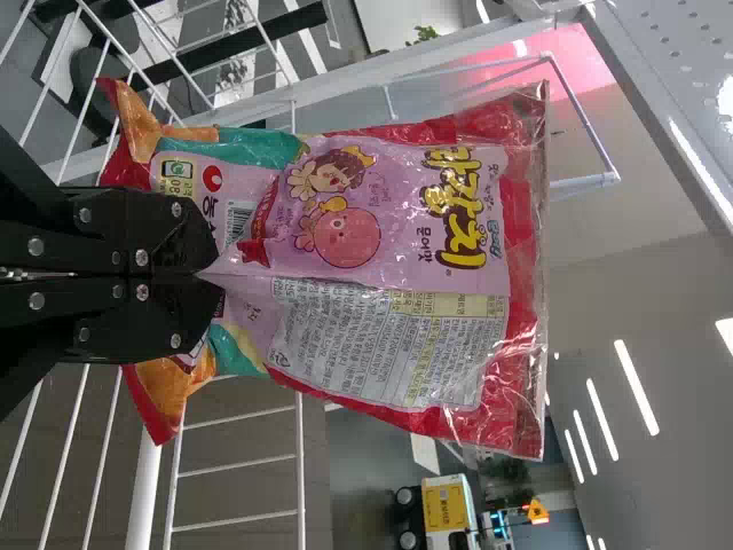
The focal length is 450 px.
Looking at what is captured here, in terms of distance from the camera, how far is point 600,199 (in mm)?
1369

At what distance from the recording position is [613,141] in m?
1.460

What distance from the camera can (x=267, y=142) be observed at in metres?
0.210

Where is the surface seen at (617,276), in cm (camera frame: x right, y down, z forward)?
(76.4, 1.4, 139.3)

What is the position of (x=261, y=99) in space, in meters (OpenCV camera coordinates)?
(-0.096, -0.152, 0.394)

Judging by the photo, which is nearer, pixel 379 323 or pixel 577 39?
pixel 379 323

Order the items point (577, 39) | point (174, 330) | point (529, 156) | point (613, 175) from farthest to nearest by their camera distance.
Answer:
point (577, 39) → point (613, 175) → point (529, 156) → point (174, 330)

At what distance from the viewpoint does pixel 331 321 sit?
16.7 cm

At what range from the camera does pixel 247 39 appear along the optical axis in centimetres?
154.6

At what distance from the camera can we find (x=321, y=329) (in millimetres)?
170

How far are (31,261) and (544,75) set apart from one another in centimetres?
178.7

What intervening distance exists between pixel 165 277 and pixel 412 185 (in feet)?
0.317

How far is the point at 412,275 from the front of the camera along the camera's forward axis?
6.58 inches

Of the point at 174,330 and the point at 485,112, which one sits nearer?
the point at 174,330

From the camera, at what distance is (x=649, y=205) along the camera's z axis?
4.304 ft

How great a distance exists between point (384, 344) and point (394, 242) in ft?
0.128

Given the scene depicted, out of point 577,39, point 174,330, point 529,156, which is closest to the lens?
point 174,330

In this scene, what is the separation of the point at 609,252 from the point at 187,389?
1.334 meters

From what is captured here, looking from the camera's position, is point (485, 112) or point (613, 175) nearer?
point (485, 112)

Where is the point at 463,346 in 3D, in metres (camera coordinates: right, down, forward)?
(0.036, 0.030, 0.180)

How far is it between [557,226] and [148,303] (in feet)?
4.580

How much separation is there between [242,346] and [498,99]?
0.164 metres

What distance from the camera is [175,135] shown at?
0.654ft
